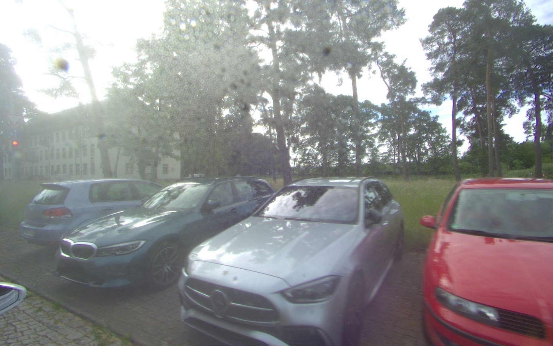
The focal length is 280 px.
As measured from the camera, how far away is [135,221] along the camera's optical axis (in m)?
3.93

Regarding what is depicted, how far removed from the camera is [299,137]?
1381 centimetres

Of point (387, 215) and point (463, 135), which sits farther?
point (463, 135)

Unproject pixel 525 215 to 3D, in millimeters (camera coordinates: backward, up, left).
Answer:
(-4093, -512, -3594)

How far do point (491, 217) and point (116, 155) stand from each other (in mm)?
60556

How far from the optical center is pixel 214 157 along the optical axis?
81.7 feet

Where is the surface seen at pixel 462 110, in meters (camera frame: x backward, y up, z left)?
(-44.53, 10.27, -29.30)

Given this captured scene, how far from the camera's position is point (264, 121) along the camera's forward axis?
390 inches

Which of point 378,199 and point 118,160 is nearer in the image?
point 378,199

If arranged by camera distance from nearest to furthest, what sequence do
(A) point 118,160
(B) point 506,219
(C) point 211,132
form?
(B) point 506,219 < (C) point 211,132 < (A) point 118,160

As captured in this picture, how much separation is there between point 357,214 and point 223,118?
72.5 ft

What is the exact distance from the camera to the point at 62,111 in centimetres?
2255

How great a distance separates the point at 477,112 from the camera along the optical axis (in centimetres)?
3878

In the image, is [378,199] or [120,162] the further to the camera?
[120,162]

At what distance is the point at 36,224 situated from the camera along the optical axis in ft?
17.9

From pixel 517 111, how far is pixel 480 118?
5.30 m

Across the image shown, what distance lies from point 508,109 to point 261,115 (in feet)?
144

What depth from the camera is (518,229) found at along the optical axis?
4.05 meters

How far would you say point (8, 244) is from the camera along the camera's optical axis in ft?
20.6

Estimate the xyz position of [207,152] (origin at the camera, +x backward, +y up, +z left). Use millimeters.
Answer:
(-27191, 2367, 6641)

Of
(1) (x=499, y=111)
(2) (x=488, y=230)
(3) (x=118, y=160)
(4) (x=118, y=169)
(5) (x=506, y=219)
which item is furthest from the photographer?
(4) (x=118, y=169)

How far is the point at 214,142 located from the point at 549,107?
136ft

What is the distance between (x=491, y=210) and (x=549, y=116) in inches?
1789
